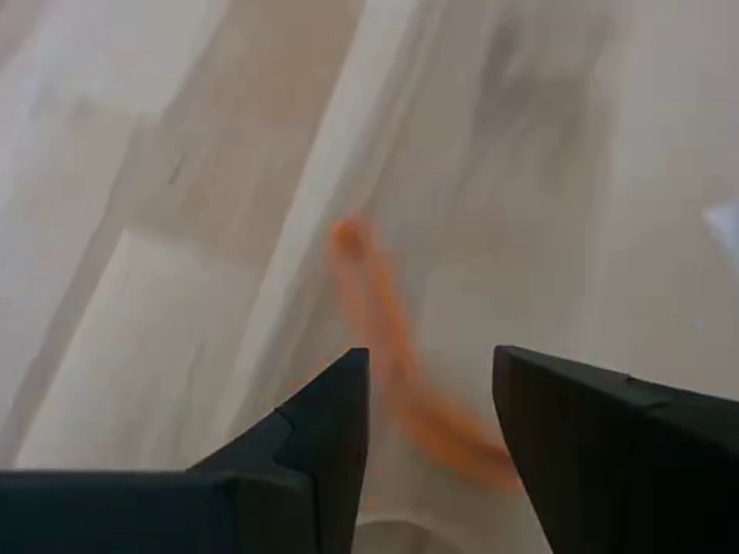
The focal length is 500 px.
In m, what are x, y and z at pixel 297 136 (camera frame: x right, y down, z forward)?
(-0.022, -0.043, 0.153)

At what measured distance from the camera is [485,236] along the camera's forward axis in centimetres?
14.4

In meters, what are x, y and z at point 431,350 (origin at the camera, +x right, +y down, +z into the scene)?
(0.017, 0.020, 0.134)

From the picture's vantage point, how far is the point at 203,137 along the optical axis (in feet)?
0.500

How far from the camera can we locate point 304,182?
0.148 metres

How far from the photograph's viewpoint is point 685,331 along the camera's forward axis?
13.6 centimetres

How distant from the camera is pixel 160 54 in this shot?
161 mm

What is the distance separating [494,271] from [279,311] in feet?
0.201

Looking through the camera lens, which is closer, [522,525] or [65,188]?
[522,525]

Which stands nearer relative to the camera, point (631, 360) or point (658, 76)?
point (631, 360)

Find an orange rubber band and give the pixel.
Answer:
[388, 362]

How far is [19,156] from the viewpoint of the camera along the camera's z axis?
5.92 inches

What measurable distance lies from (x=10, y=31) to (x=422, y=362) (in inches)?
6.62

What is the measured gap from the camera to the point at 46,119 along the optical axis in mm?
154

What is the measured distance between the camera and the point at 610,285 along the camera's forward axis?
13.9 centimetres

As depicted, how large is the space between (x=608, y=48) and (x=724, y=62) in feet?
0.128

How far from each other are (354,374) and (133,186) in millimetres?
99

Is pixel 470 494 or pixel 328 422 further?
pixel 470 494
